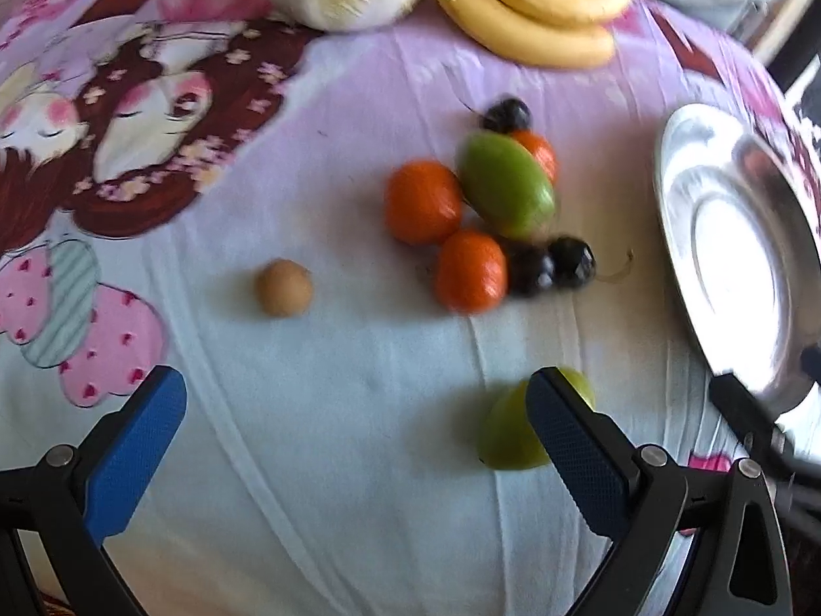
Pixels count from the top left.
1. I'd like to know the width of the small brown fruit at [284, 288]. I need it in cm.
2.5
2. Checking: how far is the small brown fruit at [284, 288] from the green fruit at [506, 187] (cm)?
10.2
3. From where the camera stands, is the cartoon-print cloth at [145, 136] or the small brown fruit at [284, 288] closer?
small brown fruit
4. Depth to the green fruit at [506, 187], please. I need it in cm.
15.8
